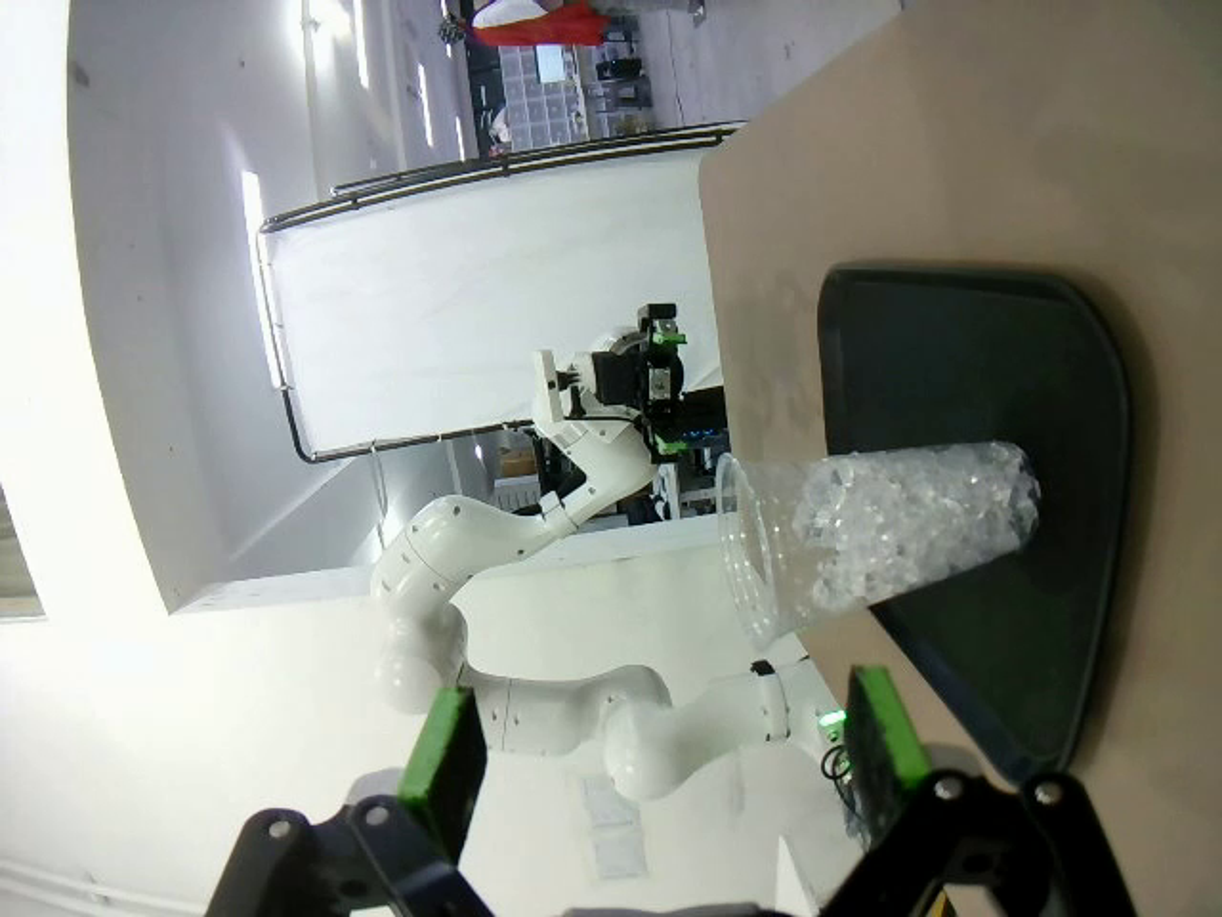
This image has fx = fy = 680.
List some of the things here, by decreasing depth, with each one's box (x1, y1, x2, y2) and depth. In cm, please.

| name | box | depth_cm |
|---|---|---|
| whiteboard | [263, 151, 720, 453] | 233.6 |
| black tray | [819, 266, 1130, 783] | 40.8 |
| clear plastic cup | [716, 443, 1039, 650] | 27.5 |

